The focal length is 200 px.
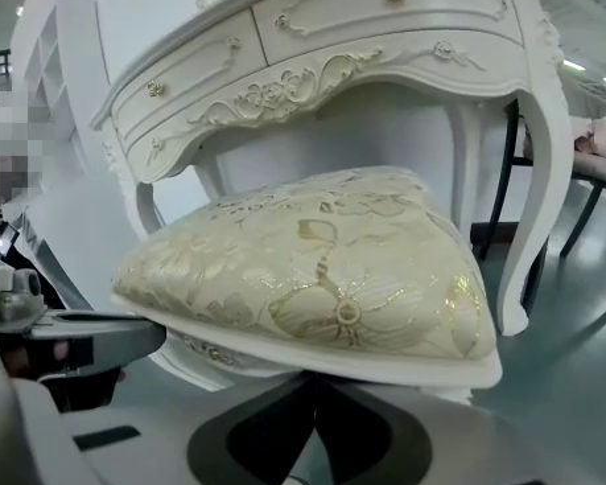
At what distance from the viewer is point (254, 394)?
0.230 ft

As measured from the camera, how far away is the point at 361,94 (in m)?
0.541

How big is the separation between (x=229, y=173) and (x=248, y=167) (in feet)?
0.319

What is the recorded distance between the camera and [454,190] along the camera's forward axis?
25.53 inches

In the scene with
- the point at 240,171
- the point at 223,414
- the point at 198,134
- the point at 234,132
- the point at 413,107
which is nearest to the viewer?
the point at 223,414

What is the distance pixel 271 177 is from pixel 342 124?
1.057ft

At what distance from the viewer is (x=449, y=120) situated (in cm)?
52.8

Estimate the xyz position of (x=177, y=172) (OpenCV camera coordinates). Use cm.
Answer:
(-27.7, -16.1, 40.3)

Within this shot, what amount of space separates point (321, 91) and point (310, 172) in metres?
0.458

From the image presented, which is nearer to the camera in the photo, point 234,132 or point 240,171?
point 234,132

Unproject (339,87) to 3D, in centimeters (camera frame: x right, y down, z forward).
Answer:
(5.3, -23.7, 26.9)

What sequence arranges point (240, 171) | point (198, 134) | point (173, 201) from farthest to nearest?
point (173, 201)
point (240, 171)
point (198, 134)

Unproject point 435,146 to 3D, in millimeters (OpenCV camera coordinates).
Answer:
(442, -342, 585)

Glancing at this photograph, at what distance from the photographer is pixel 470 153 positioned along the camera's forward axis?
0.507 m

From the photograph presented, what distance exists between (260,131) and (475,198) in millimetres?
815

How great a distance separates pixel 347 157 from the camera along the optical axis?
0.673 meters

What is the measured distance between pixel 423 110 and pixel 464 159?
0.203 metres

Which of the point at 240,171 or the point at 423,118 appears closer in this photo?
the point at 423,118

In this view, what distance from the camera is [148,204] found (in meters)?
0.471

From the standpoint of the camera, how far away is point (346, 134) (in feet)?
2.048

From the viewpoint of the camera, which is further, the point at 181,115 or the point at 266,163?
the point at 266,163

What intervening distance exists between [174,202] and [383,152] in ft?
3.410

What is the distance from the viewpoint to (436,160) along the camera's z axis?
0.613 m
